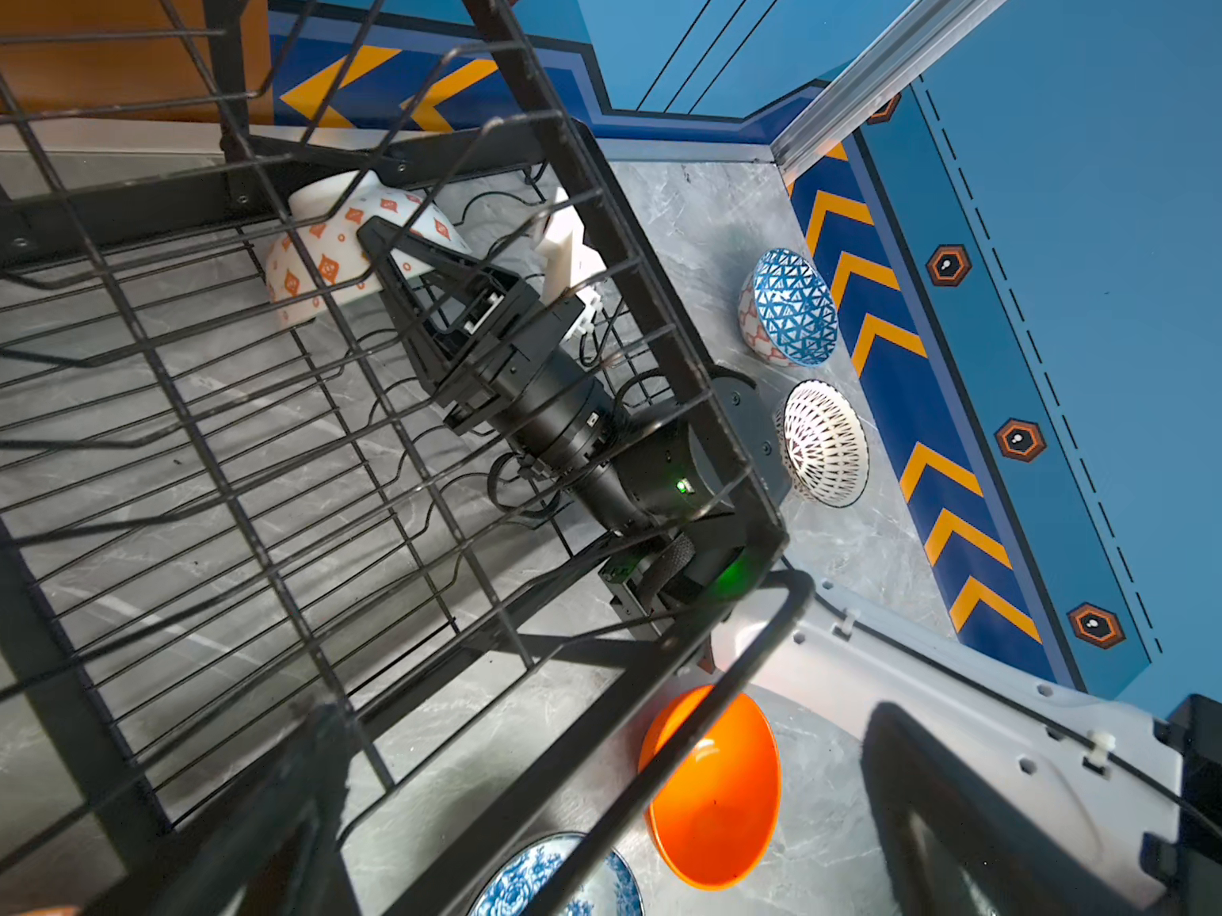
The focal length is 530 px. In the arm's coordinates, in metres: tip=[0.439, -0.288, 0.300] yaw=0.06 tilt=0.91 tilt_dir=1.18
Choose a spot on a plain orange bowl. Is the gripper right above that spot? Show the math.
Plain orange bowl: at (711, 814)
Where the gripper would land: (380, 658)
Offset right in the picture: about 0.234 m
Offset up in the picture: about -0.105 m
Picture right, in the arm's axes = (cos(yaw), sin(yaw)) = (cos(0.06), sin(0.06)) = (0.998, 0.060)
Picture up, in the arm's axes = (-sin(yaw), cos(yaw)) = (-0.060, 0.998)
Move = offset right * picture right + offset up * picture up = 0.234 * (0.998, 0.060) + (-0.105) * (-0.060, 0.998) = (0.240, -0.091) m
New position = tip + move = (0.439, -0.288) + (0.240, -0.091) = (0.679, -0.379) m
Distance to move = sqrt(0.240^2 + (-0.091)^2) = 0.257 m
Lined up (within 0.02 m)? 0.257 >= 0.02, so no
